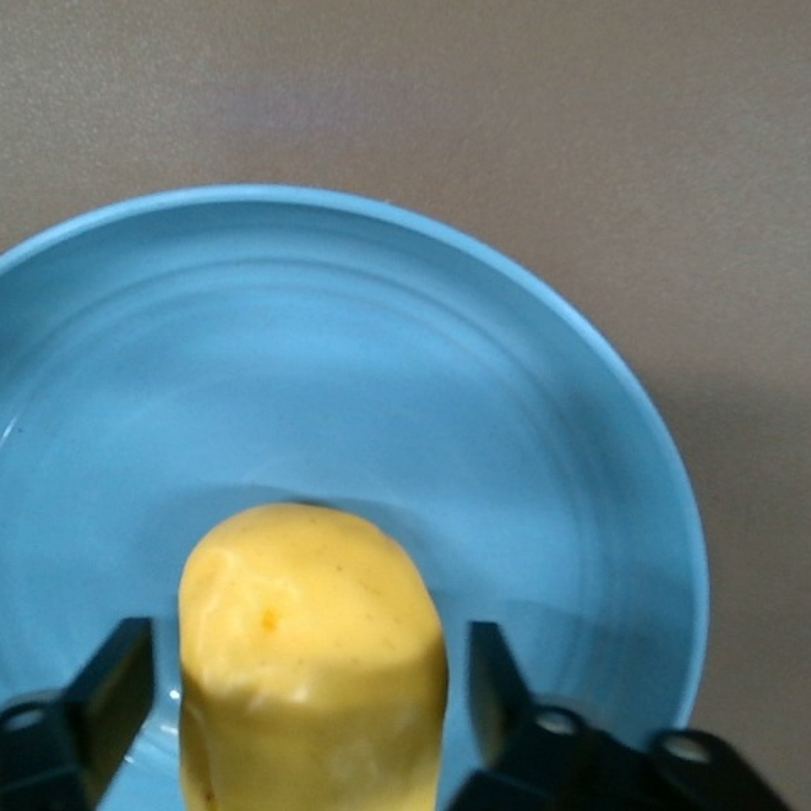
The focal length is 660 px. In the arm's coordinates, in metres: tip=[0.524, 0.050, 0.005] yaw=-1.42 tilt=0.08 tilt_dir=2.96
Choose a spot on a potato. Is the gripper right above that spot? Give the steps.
Potato: at (311, 651)
Going straight down, the gripper lands at: (316, 646)
Error right in the picture ≈ 0.002 m
Error up in the picture ≈ 0.019 m
Picture right, in the arm's axes = (cos(yaw), sin(yaw)) = (cos(-1.42), sin(-1.42)) = (0.150, -0.989)
Picture up, in the arm's axes = (-sin(yaw), cos(yaw)) = (0.989, 0.150)
Move = error right * picture right + error up * picture up = 0.002 * (0.150, -0.989) + 0.019 * (0.989, 0.150) = (0.019, 0.001) m
New position = tip + move = (0.524, 0.050) + (0.019, 0.001) = (0.543, 0.051) m
Distance to move = sqrt(0.019^2 + 0.001^2) = 0.019 m
Lined up (within 0.02 m)? 0.019 < 0.02, so yes
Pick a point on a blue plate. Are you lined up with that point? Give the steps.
Blue plate: at (272, 355)
Going straight down, the gripper lands at: (316, 646)
Error right in the picture ≈ -0.009 m
Error up in the picture ≈ 0.072 m
Picture right, in the arm's axes = (cos(yaw), sin(yaw)) = (cos(-1.42), sin(-1.42)) = (0.150, -0.989)
Picture up, in the arm's axes = (-sin(yaw), cos(yaw)) = (0.989, 0.150)
Move = error right * picture right + error up * picture up = -0.009 * (0.150, -0.989) + 0.072 * (0.989, 0.150) = (0.070, 0.020) m
New position = tip + move = (0.524, 0.050) + (0.070, 0.020) = (0.594, 0.070) m
Distance to move = sqrt(0.070^2 + 0.020^2) = 0.073 m
Lined up (within 0.02 m)? 0.073 >= 0.02, so no
